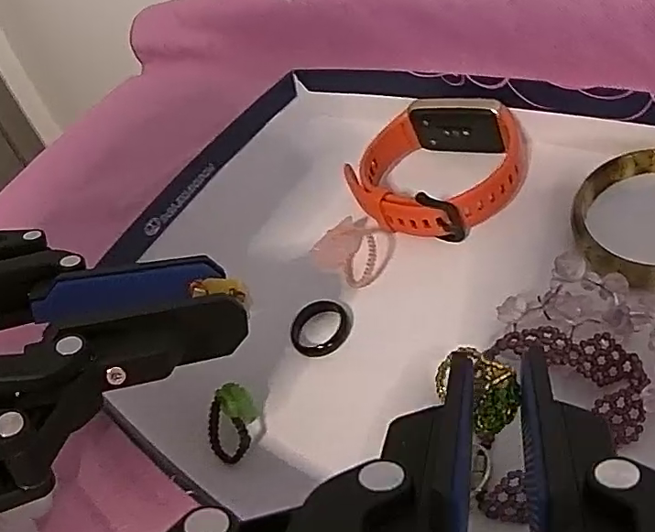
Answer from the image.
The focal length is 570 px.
Query: Tell me the distance between the camera and the spot at (555, 151). Report lengths in millimeters.
Result: 205 millimetres.
Query: what depth is the spot at (520, 239) at
Report lengths in millimeters.
Result: 188 millimetres.
Query: For this image, determine the depth of the spot at (43, 447). Report lengths in millimeters.
Result: 108 millimetres.
Query: For this image, determine the depth of the spot at (510, 375). Report lengths in millimeters.
Result: 126 millimetres.
Query: Depth to the spot at (102, 92), please. Report lengths in millimeters.
Result: 895 millimetres.
Query: What's the depth of the spot at (343, 297) in this frame (millimeters)?
Result: 207 millimetres.
Query: Along the viewing direction, how far away is the spot at (253, 490) (millimeters)?
Result: 171 millimetres.
